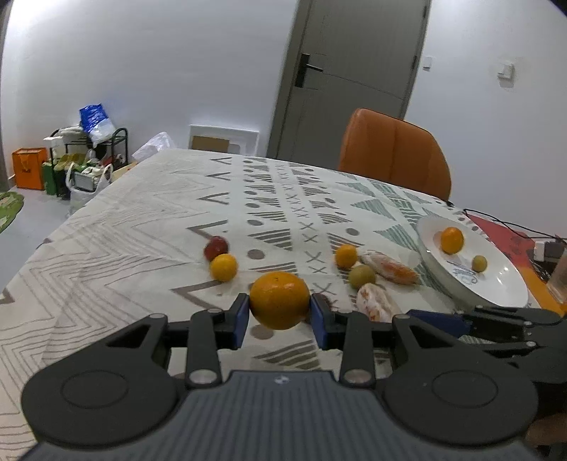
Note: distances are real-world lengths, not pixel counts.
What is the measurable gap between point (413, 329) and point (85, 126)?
74.27 inches

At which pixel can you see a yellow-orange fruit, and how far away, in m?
(223, 267), 0.216 m

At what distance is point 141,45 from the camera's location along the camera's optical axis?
3.883 ft

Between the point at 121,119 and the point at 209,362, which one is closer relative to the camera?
the point at 209,362

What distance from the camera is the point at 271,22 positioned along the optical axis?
120.9 centimetres

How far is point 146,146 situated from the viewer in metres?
1.38

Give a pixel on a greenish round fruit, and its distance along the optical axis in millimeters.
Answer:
[479,263], 306 millimeters

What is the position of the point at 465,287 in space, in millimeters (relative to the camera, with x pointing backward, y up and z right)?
(-221, -53, 192)

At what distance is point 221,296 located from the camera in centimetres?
20.9

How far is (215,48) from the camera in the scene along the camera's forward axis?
1.28 m

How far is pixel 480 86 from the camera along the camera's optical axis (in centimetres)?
85.6

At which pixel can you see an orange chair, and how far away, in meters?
(393, 153), 0.808 meters

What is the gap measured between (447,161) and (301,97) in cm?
96.0

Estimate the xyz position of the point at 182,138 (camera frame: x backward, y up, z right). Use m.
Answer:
(-1.579, 0.649, -0.656)

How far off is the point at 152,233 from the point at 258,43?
156.4cm

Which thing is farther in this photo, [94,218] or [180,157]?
[180,157]

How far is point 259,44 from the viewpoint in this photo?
129.2 cm

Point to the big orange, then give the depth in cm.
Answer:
(280,300), 13.7 cm

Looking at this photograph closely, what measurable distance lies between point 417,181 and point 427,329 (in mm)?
899

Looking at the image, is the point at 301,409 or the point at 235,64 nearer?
the point at 301,409

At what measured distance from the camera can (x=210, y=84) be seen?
1.41 metres

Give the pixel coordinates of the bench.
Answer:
(142, 227)
